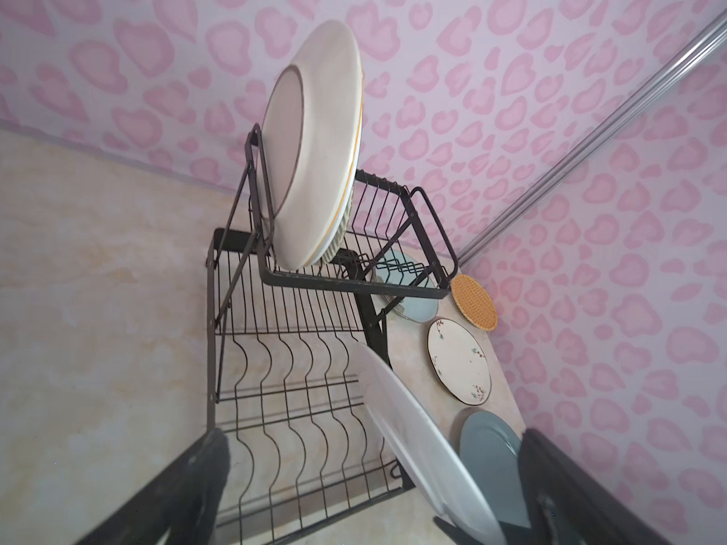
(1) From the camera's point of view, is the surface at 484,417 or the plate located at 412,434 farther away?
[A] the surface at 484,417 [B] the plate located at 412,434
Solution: A
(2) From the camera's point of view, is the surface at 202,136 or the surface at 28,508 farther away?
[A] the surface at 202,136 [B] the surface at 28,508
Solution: A
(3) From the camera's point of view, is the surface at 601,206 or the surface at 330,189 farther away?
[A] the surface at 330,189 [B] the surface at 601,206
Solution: B
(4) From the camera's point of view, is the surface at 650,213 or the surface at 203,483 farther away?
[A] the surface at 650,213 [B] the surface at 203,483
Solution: A
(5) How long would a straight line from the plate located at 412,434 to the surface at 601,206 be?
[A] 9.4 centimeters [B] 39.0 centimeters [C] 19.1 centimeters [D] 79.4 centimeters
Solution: D
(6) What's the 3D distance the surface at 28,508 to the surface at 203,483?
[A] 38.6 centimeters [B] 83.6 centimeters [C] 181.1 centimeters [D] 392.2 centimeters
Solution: A
